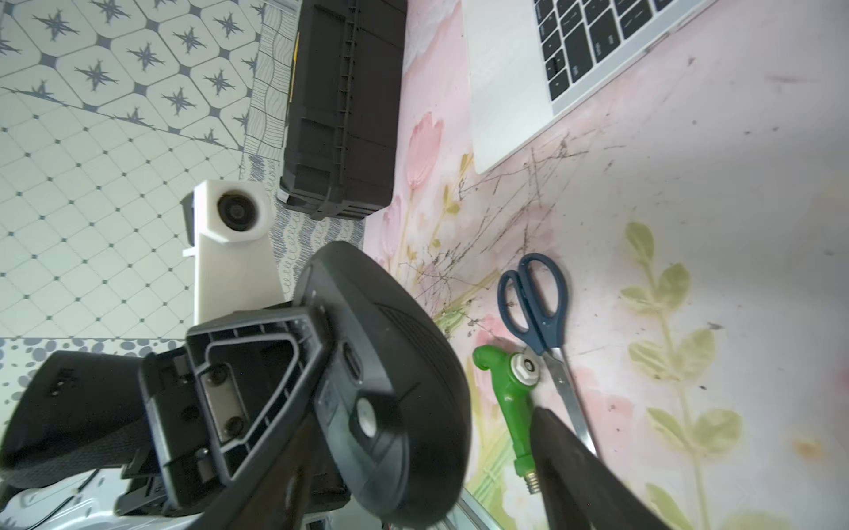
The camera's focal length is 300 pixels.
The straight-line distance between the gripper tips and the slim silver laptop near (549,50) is 28.4 centimeters.
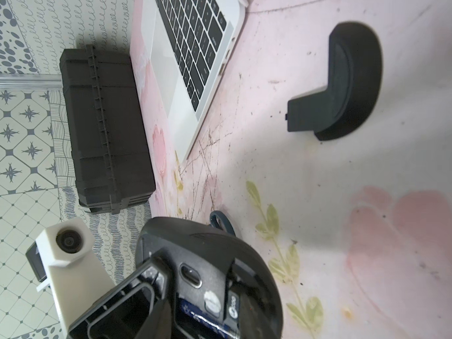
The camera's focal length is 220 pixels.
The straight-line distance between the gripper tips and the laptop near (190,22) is 27.0 centimeters.
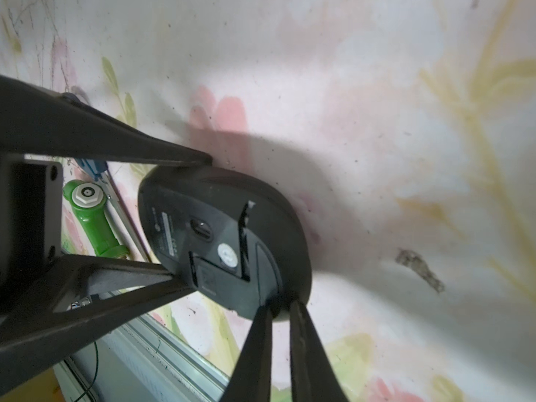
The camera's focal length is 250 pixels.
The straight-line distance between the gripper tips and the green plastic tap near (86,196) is 21.9 centimeters.
